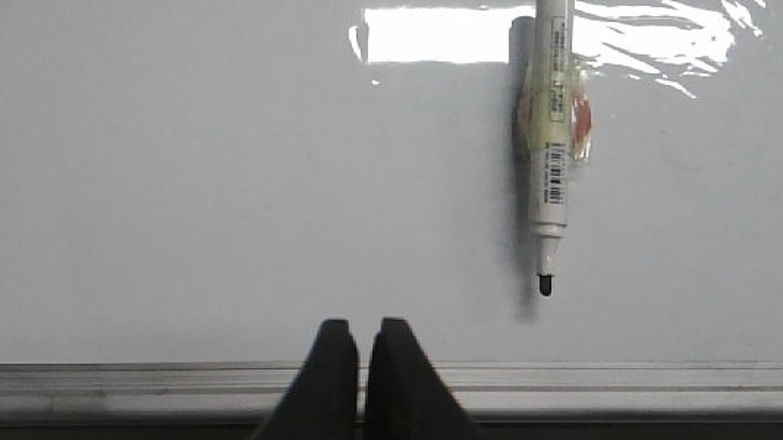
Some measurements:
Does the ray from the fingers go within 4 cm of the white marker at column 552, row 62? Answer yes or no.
No
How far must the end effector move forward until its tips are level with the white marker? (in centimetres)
Around 19.0 cm
